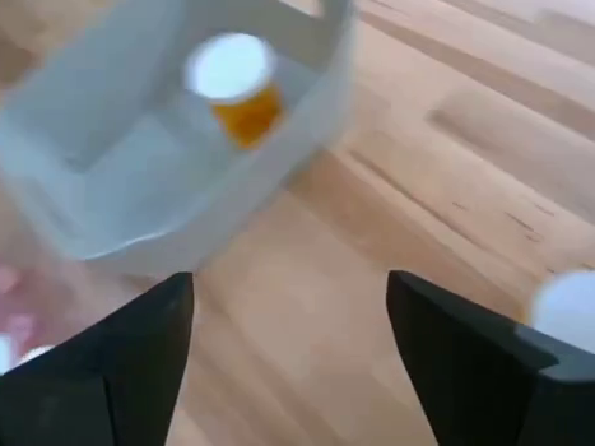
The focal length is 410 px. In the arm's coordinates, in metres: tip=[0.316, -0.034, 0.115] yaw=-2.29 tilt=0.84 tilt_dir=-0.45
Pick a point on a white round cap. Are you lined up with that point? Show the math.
White round cap: at (229, 65)
Spot straight below the gripper: (345, 349)
Gap right in the picture: about -0.044 m
Gap up in the picture: about 0.143 m
Picture right, in the arm's axes = (cos(yaw), sin(yaw)) = (cos(-2.29), sin(-2.29)) = (-0.659, -0.752)
Picture up, in the arm's axes = (-sin(yaw), cos(yaw)) = (0.752, -0.659)
Move = gap right * picture right + gap up * picture up = -0.044 * (-0.659, -0.752) + 0.143 * (0.752, -0.659) = (0.137, -0.061) m
Goal = tip + move = (0.316, -0.034) + (0.137, -0.061) = (0.453, -0.095) m
Length of the move = sqrt(0.137^2 + (-0.061)^2) = 0.150 m
Lined up (within 0.02 m)? 0.150 >= 0.02, so no
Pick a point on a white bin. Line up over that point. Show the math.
White bin: at (134, 184)
Spot straight below the gripper: (345, 349)
Gap right in the picture: about -0.138 m
Gap up in the picture: about 0.116 m
Picture right, in the arm's axes = (cos(yaw), sin(yaw)) = (cos(-2.29), sin(-2.29)) = (-0.659, -0.752)
Picture up, in the arm's axes = (-sin(yaw), cos(yaw)) = (0.752, -0.659)
Move = gap right * picture right + gap up * picture up = -0.138 * (-0.659, -0.752) + 0.116 * (0.752, -0.659) = (0.178, 0.027) m
Goal = tip + move = (0.316, -0.034) + (0.178, 0.027) = (0.494, -0.007) m
Length of the move = sqrt(0.178^2 + 0.027^2) = 0.180 m
Lined up already (within 0.02 m)? 0.180 >= 0.02, so no
